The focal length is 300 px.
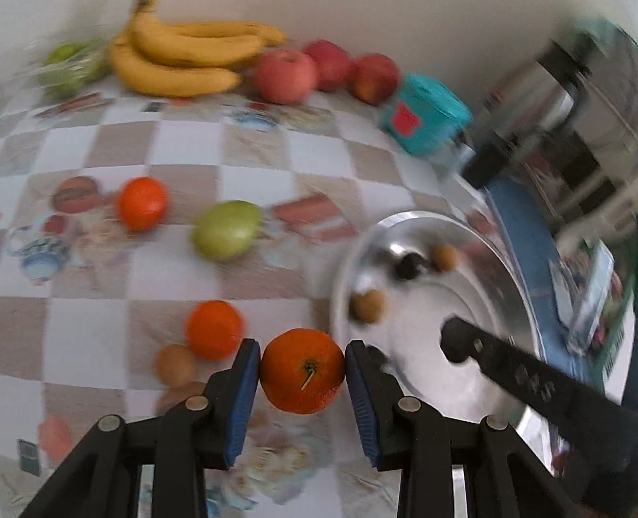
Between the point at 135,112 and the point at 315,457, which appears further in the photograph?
the point at 135,112

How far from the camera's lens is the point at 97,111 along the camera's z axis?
0.758ft

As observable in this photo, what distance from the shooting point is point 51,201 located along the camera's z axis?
0.177 meters

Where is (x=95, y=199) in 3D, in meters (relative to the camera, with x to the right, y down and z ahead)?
(-0.185, -0.051, 0.194)

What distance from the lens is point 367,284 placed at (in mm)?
240

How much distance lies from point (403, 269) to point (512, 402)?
0.177 meters

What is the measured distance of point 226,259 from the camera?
0.214 meters

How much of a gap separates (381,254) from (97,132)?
0.303 m

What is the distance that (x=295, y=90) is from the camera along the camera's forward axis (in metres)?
0.297

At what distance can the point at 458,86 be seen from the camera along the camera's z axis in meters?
0.461

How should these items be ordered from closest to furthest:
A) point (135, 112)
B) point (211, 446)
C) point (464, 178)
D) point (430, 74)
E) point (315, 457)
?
point (211, 446) → point (315, 457) → point (135, 112) → point (464, 178) → point (430, 74)

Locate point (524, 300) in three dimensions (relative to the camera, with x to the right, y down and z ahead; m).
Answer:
(0.225, 0.043, 0.267)

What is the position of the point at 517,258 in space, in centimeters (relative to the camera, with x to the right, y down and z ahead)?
(27.9, -0.3, 35.3)

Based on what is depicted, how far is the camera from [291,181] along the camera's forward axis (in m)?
0.268

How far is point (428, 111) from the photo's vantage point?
1.006 feet

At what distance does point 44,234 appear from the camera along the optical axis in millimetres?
165

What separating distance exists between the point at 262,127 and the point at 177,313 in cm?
20.8

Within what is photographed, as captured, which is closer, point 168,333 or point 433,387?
point 168,333

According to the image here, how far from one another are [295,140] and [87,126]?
228 mm

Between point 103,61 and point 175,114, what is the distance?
0.146 meters

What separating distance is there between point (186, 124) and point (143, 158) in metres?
0.061

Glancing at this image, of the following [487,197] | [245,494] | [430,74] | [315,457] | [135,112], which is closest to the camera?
[245,494]
